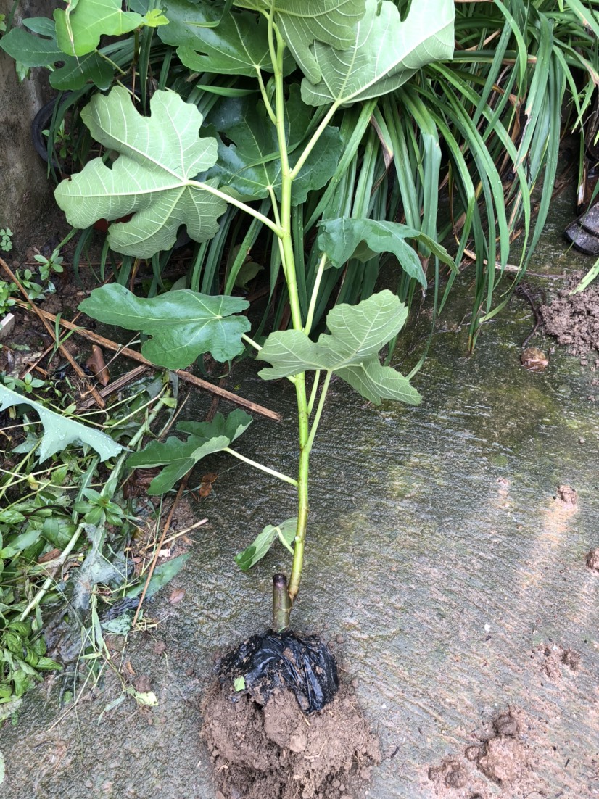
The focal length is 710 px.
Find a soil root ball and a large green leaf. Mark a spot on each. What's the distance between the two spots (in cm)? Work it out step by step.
Soil root ball: pixel (284, 668), depth ≈ 63.6 cm
Large green leaf: pixel (173, 323), depth ≈ 64.6 cm
Difference in the image plane ≈ 32.8 cm
Depth difference = 64.6 − 63.6 = 1.0 cm
Distance = √(difference in the image plane² + depth difference²) = √(32.8² + 1.0²) = 32.8 cm
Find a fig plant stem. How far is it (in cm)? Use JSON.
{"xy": [296, 305], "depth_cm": 67.9}
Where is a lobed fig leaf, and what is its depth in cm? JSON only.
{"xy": [143, 174], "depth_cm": 67.6}
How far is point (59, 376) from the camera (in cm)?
87.8
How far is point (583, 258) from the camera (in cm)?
86.9
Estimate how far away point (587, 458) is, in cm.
75.4
